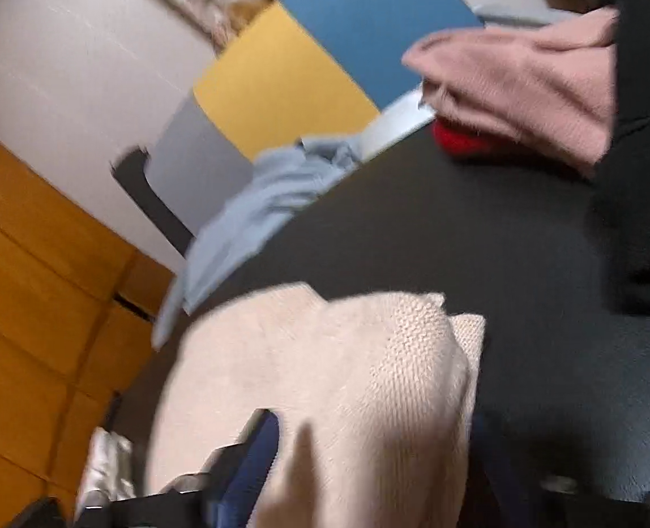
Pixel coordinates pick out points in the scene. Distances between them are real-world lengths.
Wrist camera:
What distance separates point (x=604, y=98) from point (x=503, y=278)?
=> 122 mm
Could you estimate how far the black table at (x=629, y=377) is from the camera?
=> 87 mm
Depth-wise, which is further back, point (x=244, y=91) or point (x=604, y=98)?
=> point (x=244, y=91)
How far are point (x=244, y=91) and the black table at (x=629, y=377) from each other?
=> 1029 mm
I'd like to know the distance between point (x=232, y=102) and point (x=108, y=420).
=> 994 mm
